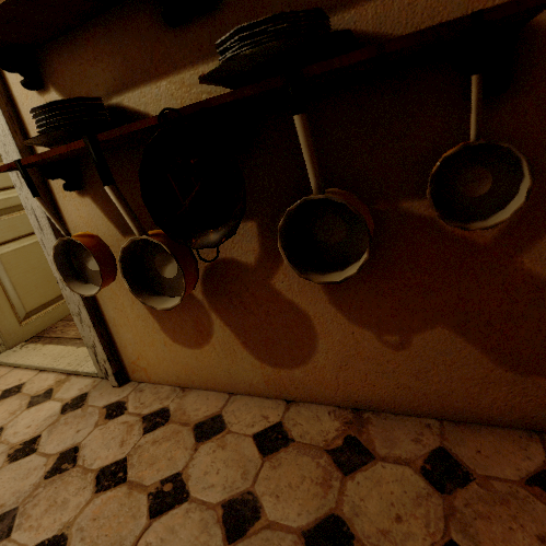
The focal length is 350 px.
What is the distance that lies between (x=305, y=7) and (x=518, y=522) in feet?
4.68

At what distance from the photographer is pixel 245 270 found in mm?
1304

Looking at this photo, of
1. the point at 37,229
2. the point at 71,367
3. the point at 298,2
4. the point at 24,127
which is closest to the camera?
the point at 298,2

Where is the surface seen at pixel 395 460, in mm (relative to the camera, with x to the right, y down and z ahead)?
(387, 596, 1155)

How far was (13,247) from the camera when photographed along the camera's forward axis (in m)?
2.52

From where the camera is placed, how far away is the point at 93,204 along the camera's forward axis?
1.44 m

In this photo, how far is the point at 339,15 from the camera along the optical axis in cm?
88

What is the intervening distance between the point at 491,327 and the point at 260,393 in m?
0.92

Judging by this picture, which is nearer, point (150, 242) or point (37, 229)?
point (150, 242)

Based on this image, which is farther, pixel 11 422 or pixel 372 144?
pixel 11 422

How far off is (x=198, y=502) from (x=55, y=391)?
49.1 inches

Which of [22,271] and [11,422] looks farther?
[22,271]

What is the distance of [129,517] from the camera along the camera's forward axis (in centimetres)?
114

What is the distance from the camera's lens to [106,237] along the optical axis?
149cm

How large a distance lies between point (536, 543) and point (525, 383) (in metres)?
0.41

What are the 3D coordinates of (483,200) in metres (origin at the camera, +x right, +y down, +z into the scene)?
(0.45, -0.16, 0.77)

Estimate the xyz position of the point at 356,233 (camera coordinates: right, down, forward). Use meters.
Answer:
(0.21, -0.10, 0.92)

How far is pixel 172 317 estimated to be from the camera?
1549 millimetres

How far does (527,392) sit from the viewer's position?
44.0 inches

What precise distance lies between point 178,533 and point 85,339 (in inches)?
45.3

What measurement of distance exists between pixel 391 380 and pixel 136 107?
1.31 meters

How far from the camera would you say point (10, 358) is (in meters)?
2.35

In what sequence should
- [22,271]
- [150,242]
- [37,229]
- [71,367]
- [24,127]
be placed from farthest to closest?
[22,271]
[71,367]
[37,229]
[24,127]
[150,242]
